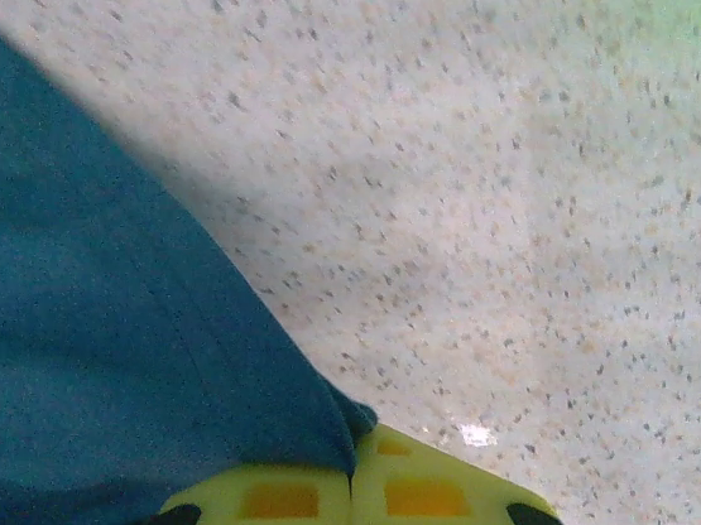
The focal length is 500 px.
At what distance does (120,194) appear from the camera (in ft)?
0.534

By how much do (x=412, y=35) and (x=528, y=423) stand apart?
5.75 inches

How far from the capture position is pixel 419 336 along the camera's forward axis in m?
0.182

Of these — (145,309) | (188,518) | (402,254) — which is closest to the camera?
(188,518)

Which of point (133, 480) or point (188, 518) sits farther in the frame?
point (133, 480)

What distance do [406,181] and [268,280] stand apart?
0.061 m

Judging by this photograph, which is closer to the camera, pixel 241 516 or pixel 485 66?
pixel 241 516

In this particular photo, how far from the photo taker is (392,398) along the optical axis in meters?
0.185

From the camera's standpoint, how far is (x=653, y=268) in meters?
0.177

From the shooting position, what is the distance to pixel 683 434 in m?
0.187

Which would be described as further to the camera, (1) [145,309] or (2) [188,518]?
(1) [145,309]

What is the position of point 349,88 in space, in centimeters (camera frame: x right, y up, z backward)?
(0.0, 5.9, -16.9)

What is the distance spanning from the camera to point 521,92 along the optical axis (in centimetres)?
16.8

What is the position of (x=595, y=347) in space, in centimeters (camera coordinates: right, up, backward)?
(9.0, -3.1, -18.2)

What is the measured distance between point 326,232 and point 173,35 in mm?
85

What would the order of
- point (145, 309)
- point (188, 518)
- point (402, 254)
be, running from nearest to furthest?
point (188, 518), point (145, 309), point (402, 254)

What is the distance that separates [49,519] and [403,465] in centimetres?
15.4

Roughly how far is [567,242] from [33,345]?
18.8 cm

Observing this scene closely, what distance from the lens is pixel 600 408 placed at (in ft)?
0.608

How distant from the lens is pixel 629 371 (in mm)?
183

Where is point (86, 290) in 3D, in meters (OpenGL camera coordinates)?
(-0.087, -0.009, -0.160)

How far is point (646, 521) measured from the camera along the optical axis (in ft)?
0.630

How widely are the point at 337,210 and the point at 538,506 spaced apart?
0.126 metres
